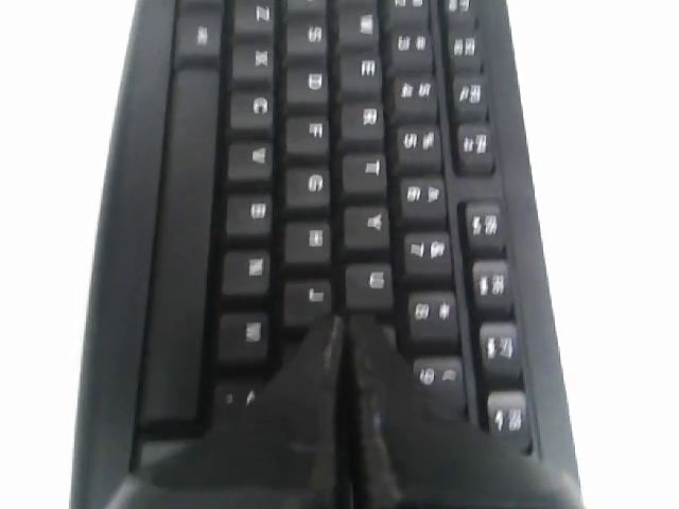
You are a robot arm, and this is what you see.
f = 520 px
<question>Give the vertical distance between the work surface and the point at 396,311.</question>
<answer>0.016 meters.</answer>
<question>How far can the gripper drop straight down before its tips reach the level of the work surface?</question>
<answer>0.051 meters.</answer>
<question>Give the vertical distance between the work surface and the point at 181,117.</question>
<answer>0.015 meters.</answer>
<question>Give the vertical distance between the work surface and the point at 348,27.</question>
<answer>0.016 meters.</answer>
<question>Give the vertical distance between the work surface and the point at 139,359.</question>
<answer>0.015 meters.</answer>
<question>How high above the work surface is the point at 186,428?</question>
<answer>0.017 meters.</answer>
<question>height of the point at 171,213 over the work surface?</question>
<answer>0.015 meters.</answer>
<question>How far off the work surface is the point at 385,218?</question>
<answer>0.017 meters.</answer>
